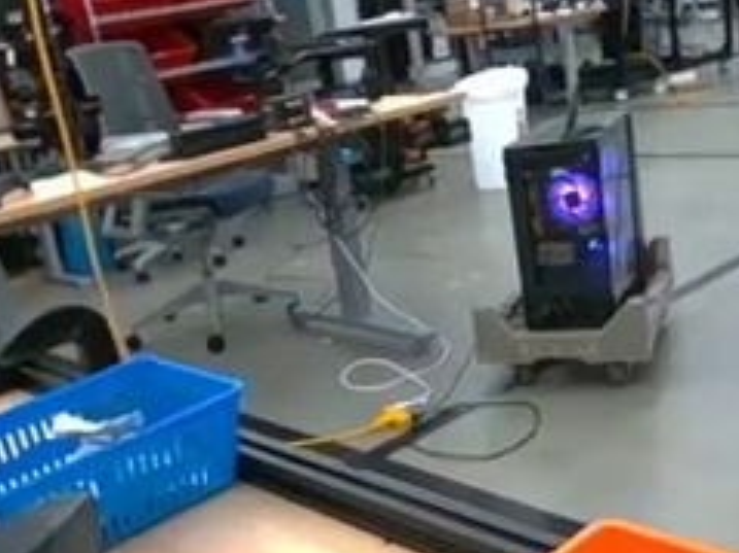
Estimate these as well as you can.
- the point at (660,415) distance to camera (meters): 2.261
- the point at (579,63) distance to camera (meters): 4.638
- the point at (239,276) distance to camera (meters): 3.955
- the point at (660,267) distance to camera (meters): 2.680
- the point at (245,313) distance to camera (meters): 3.596
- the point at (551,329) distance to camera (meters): 2.549
